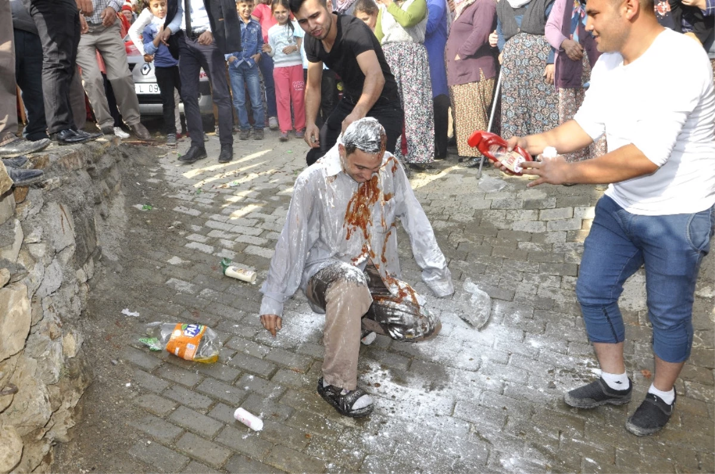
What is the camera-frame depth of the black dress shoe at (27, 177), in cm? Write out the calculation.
Edges: (6, 171), (43, 174)
True size parallel to the image plane ≈ 21.3 cm
Size in the image = √((43 − 6)² + (174 − 171)²) = 37 px
Focal length ≈ 560 px
Distance = focal length × true size / size in the image = 560 × 21.3 / 37 = 322.4 cm
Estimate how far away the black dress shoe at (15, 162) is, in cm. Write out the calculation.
Edges: (3, 164), (28, 160)
True size parallel to the image plane ≈ 16.1 cm
Size in the image = √((28 − 3)² + (164 − 160)²) = 25 px
Distance = focal length × true size / size in the image = 560 × 16.1 / 25 = 360.6 cm
